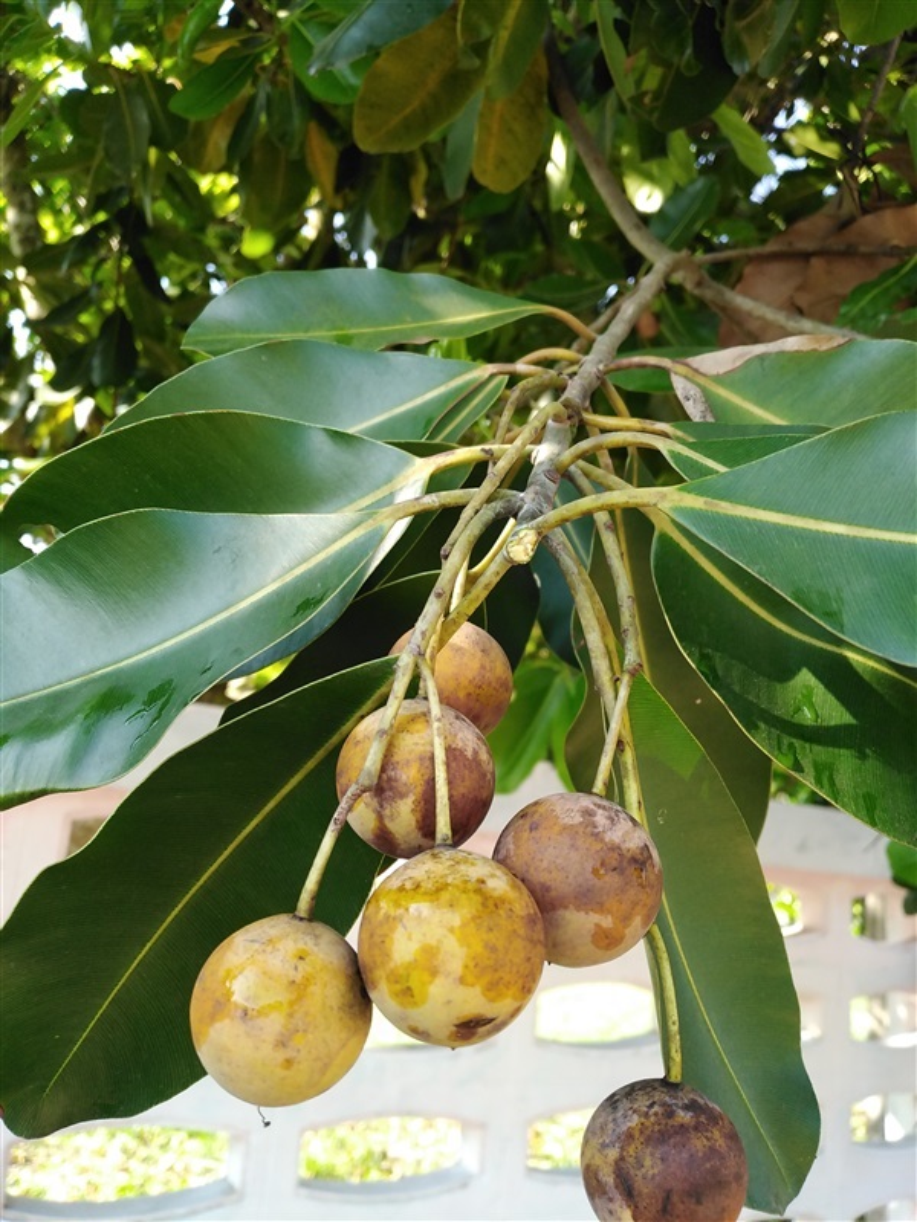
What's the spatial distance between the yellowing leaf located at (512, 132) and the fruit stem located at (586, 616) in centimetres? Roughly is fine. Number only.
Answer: 34
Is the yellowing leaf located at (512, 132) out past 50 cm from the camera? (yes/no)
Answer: Yes.
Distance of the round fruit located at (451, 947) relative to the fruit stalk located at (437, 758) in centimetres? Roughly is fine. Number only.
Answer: 4
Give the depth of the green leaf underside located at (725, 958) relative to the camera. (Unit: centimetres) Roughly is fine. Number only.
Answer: 45
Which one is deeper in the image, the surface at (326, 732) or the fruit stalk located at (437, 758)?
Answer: surface at (326, 732)
